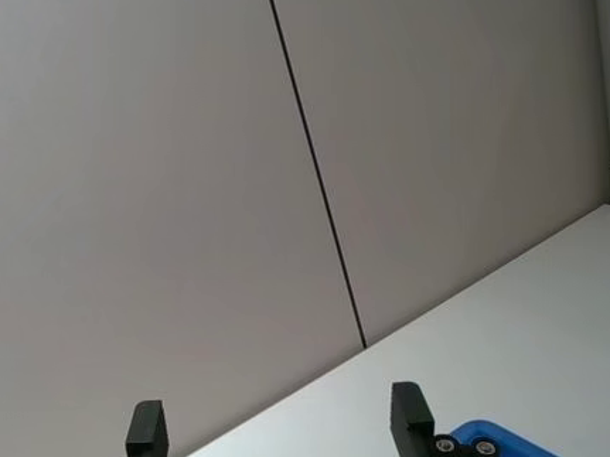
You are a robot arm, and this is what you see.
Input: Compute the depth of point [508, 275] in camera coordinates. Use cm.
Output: around 68.1 cm
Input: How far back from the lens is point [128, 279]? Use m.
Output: around 0.468 m
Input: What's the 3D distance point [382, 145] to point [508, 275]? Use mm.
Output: around 233 mm
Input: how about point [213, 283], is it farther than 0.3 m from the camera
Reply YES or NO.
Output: YES
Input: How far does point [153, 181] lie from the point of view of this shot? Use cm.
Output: around 46.9 cm
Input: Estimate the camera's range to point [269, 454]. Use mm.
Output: around 491 mm
